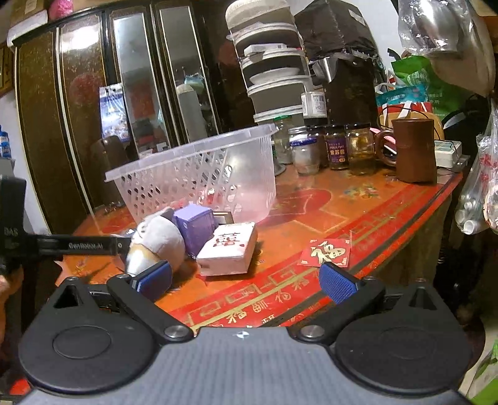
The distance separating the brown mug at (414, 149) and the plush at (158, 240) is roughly 397 millimetres.
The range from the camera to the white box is 219 millimetres.
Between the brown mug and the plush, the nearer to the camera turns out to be the plush.
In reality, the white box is 58 millimetres wide.
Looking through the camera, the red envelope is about 226 millimetres away.
